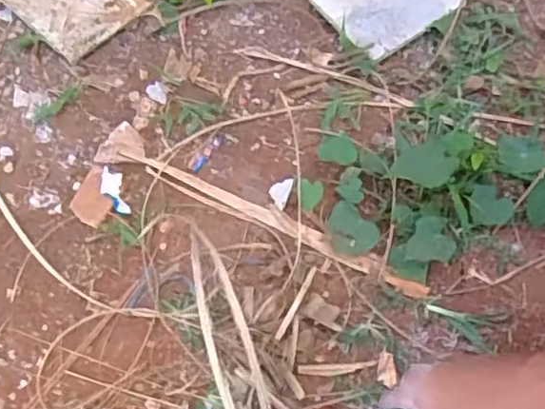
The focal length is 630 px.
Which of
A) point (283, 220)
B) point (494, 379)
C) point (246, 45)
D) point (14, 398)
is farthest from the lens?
point (246, 45)

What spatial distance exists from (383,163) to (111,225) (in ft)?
0.944

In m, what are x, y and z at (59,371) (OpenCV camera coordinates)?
(-0.196, 0.153, 0.580)

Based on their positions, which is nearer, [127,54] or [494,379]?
[494,379]

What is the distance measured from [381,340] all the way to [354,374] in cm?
4.3

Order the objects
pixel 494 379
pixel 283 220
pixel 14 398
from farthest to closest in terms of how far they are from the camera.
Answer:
pixel 283 220 → pixel 14 398 → pixel 494 379

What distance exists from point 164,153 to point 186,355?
0.210 m

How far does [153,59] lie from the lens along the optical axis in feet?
2.285

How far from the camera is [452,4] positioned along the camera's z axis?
0.764 meters

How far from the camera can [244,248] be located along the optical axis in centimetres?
63.7

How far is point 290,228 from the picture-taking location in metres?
0.652

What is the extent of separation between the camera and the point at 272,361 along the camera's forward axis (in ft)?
1.905

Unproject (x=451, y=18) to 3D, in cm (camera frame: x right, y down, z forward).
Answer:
(21.3, -22.2, 74.7)

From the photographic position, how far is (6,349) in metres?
0.586

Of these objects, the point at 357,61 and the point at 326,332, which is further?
the point at 357,61

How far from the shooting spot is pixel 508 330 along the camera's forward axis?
0.617 metres

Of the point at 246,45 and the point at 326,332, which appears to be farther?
the point at 246,45

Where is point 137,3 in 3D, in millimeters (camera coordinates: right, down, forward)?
(-154, -230, 709)

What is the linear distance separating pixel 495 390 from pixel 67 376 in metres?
0.370

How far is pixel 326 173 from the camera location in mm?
666

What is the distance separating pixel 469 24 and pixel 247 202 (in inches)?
14.01

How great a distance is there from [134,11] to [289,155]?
0.241 metres

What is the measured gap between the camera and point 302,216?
2.141 ft
